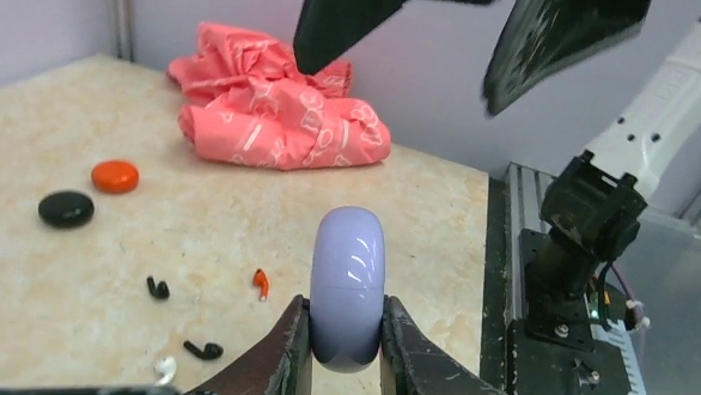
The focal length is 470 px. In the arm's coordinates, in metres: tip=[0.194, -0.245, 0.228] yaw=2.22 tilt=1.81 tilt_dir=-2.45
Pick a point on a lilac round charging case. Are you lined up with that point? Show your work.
Lilac round charging case: at (348, 250)
Spot straight below the gripper: (348, 308)
Error right in the image ≈ -0.004 m
Error up in the image ≈ -0.010 m (as if seen from straight overhead; perspective puts the point's pixel above the landing spot)
Image right, in the arm's axes = (cos(yaw), sin(yaw)) = (cos(2.22), sin(2.22)) = (-0.605, 0.797)
Image up, in the arm's axes = (-sin(yaw), cos(yaw)) = (-0.797, -0.605)
Move = error right * image right + error up * image up = -0.004 * (-0.605, 0.797) + (-0.010) * (-0.797, -0.605) = (0.010, 0.003) m
New position = tip + move = (0.194, -0.245) + (0.010, 0.003) = (0.204, -0.242) m
Length of the move = sqrt(0.010^2 + 0.003^2) = 0.010 m
Lined up (within 0.02 m)? 0.010 < 0.02, so yes
